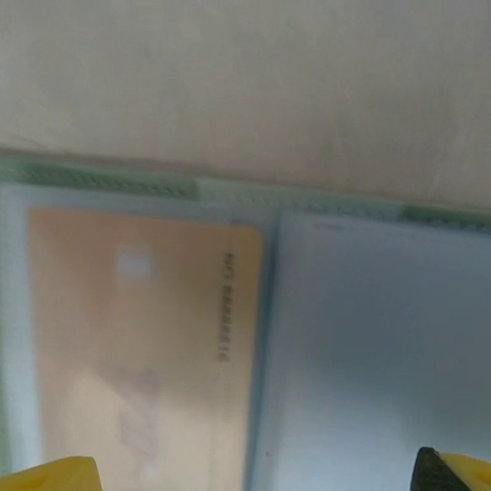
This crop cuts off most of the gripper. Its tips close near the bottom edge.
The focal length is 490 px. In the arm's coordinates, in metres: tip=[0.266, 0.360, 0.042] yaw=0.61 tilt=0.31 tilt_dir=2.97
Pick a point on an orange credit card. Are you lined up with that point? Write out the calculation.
Orange credit card: pixel (140, 370)
Going straight down, the gripper lands at: (277, 427)
Gap right in the image ≈ -0.034 m
Gap up in the image ≈ 0.010 m
Image right, in the arm's axes = (cos(yaw), sin(yaw)) = (cos(0.61), sin(0.61)) = (0.820, 0.573)
Image up, in the arm's axes = (-sin(yaw), cos(yaw)) = (-0.573, 0.820)
Move = gap right × image right + gap up × image up = -0.034 × (0.820, 0.573) + 0.010 × (-0.573, 0.820) = (-0.034, -0.011) m
Goal = tip + move = (0.266, 0.360) + (-0.034, -0.011) = (0.232, 0.349) m
Distance to move = √((-0.034)² + (-0.011)²) = 0.036 m
Lined up (within 0.02 m)? 0.036 ≥ 0.02, so no
